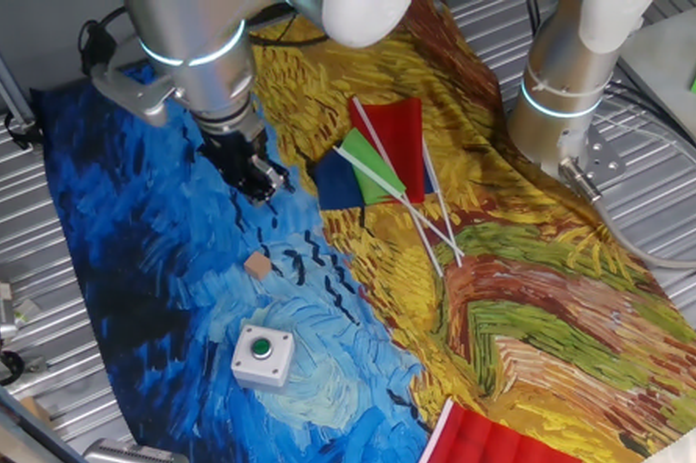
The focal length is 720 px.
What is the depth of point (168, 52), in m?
0.65
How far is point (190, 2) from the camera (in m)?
0.60
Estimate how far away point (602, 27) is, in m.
0.92
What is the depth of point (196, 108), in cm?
72.5
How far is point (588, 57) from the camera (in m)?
0.98
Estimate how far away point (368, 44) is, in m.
0.64
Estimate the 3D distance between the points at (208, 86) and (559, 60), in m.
0.53
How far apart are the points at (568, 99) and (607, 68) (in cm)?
6.8
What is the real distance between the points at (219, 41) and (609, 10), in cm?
50.7
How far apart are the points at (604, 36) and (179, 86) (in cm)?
56.5
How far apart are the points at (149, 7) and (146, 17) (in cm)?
1.6
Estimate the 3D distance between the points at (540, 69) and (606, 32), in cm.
12.3
